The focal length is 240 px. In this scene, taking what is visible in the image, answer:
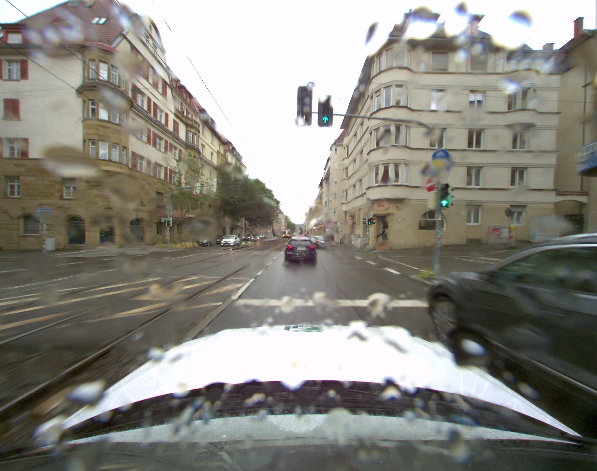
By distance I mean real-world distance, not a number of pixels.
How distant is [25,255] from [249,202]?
2727 cm

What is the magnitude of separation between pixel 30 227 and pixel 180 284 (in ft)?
80.8

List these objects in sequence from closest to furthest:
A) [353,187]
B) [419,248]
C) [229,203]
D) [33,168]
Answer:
[419,248], [33,168], [353,187], [229,203]

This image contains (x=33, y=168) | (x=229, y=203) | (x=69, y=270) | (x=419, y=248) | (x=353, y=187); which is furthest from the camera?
(x=229, y=203)

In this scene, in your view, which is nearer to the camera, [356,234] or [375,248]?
[375,248]

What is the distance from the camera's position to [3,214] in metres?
20.8

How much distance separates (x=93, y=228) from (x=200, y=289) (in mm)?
20805

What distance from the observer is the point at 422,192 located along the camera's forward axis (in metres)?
20.4

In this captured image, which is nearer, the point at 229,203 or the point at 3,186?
the point at 3,186

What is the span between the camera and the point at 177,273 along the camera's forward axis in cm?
904

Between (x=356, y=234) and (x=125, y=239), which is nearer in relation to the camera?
(x=125, y=239)

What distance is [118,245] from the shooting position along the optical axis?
2210cm

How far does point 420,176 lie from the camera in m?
20.3

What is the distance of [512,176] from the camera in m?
20.3

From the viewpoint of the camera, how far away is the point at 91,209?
20679 mm

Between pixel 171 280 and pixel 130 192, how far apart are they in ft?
67.6

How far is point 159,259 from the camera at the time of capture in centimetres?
1419

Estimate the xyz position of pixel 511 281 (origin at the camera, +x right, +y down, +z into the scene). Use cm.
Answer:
(215, 45, 241)

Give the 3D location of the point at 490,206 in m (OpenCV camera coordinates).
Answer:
(16.31, -2.46, 20.27)

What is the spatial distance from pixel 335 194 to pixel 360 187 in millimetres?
16367

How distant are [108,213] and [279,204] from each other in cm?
4738

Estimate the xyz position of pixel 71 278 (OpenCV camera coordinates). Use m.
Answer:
(-7.17, 1.35, 7.71)

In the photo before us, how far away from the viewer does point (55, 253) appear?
18.8 meters
